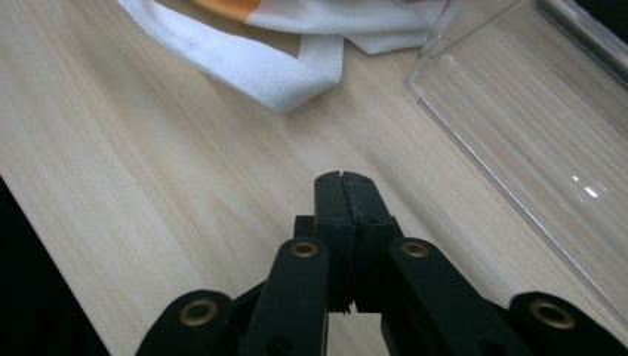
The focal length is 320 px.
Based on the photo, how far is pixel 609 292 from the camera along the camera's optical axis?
14.0 cm

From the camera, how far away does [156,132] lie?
5.98 inches

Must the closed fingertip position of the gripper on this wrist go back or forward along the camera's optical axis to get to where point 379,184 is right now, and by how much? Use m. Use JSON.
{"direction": "forward", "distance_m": 0.037}

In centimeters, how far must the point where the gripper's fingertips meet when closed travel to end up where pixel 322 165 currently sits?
4.1

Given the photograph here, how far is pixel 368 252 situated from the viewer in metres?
0.077

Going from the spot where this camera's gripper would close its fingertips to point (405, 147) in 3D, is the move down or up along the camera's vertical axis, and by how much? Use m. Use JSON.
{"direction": "up", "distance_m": 0.021}

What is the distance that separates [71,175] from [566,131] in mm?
241

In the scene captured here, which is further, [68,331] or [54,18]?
[54,18]

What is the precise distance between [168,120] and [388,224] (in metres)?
0.123

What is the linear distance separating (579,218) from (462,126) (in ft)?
0.223

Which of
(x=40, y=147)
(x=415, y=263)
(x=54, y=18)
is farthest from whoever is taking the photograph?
(x=54, y=18)

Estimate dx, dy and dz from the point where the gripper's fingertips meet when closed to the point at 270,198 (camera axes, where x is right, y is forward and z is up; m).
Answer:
(-0.028, 0.032, -0.003)

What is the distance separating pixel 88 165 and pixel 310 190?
102mm

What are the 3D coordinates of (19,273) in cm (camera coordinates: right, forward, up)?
(-12.0, 13.1, -3.9)

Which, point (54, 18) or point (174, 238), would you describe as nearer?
point (174, 238)

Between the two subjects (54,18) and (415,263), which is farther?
(54,18)

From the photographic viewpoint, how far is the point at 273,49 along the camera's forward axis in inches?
5.15

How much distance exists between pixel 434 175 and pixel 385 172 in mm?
23

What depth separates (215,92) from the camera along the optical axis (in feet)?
0.524

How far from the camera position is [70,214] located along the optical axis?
0.455ft

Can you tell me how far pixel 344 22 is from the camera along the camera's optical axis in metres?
0.147

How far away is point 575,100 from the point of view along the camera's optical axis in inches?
6.69

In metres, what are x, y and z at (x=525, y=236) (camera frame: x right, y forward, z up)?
(0.097, 0.146, -0.027)

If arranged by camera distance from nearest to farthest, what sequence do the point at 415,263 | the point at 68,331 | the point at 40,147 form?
the point at 415,263 → the point at 68,331 → the point at 40,147

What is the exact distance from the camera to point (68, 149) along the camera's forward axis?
14.8 centimetres

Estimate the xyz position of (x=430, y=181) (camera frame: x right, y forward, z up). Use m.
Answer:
(0.055, 0.151, -0.002)

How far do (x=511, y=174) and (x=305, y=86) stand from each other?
0.107m
